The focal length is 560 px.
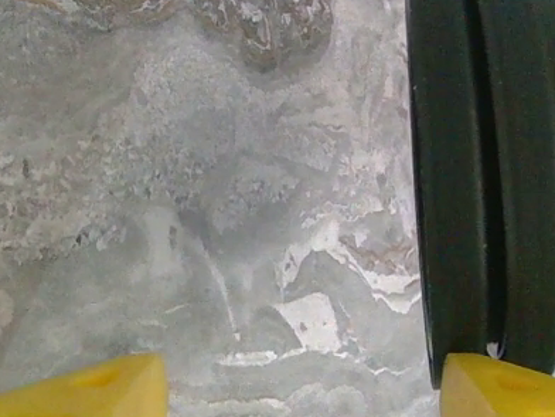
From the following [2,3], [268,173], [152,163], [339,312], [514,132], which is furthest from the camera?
[339,312]

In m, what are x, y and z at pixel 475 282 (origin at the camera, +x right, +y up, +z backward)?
(0.030, -0.011, -0.085)

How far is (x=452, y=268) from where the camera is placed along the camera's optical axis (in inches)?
3.36

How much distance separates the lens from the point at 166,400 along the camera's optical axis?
0.098 metres

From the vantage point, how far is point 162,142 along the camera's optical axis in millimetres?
142

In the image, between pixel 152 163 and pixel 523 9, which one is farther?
pixel 152 163

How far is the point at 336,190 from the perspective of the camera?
0.699ft

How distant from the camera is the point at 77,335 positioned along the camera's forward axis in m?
0.114

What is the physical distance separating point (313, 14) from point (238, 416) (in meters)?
0.154

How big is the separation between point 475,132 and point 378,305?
0.150 meters

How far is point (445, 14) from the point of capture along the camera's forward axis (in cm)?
8.8

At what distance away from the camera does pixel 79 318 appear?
4.54 inches

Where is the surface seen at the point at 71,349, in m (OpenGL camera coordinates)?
(-0.041, -0.028, -0.113)

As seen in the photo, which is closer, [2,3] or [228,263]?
[2,3]

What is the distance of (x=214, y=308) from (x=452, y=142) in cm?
8.5

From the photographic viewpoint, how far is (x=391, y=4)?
303mm

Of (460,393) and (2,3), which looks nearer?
(460,393)

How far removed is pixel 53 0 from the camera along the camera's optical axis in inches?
4.77

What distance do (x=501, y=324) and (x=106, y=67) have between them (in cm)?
10.2

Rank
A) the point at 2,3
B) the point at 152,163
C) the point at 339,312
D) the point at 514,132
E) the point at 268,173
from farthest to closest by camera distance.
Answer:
1. the point at 339,312
2. the point at 268,173
3. the point at 152,163
4. the point at 2,3
5. the point at 514,132

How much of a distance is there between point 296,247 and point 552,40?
4.39 inches

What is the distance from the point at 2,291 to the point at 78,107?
43 millimetres

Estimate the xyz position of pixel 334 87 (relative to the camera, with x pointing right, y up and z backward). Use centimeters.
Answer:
(2.4, 5.0, -22.7)
